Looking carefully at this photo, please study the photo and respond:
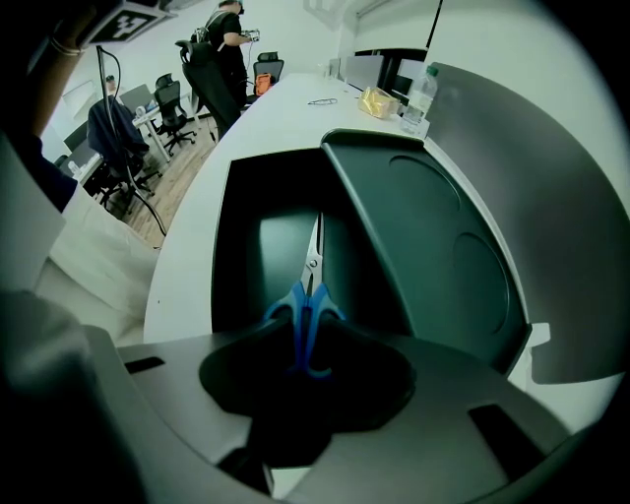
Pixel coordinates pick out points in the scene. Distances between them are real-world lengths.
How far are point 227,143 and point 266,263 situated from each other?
308 millimetres

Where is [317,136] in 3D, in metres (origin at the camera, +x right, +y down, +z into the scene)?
(0.009, -0.250, 0.283)

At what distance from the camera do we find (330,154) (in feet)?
0.403

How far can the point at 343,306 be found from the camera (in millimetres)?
133

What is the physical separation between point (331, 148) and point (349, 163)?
2.9 cm

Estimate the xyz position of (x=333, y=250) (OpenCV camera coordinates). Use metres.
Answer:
(0.021, 0.001, 0.157)

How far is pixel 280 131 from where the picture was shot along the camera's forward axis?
0.288 metres

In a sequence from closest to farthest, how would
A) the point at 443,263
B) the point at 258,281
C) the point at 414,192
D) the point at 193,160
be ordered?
the point at 443,263 → the point at 414,192 → the point at 258,281 → the point at 193,160

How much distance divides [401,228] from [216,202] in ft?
0.729

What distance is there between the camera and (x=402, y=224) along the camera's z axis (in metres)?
0.090

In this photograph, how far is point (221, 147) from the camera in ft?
0.829

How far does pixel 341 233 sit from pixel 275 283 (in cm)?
8.9

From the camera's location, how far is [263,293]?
0.133 metres

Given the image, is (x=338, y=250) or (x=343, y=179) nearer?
(x=343, y=179)

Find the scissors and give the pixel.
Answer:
[307, 316]

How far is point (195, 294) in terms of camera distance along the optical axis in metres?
0.128

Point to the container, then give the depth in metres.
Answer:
[242,217], 0.157 metres

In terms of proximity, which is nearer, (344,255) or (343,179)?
(343,179)

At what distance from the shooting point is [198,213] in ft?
0.566
